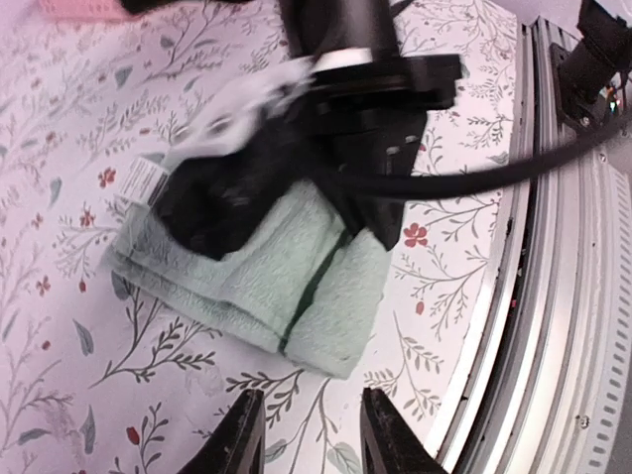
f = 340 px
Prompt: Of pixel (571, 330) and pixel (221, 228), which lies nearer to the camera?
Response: Pixel (221, 228) sits closer.

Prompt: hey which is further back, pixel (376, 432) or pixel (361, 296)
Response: Pixel (361, 296) sits farther back.

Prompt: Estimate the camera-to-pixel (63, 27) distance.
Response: Approximately 0.301 meters.

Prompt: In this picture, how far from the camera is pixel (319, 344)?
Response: Its depth is about 0.156 meters.

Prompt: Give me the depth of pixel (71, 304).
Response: About 0.179 meters from the camera.

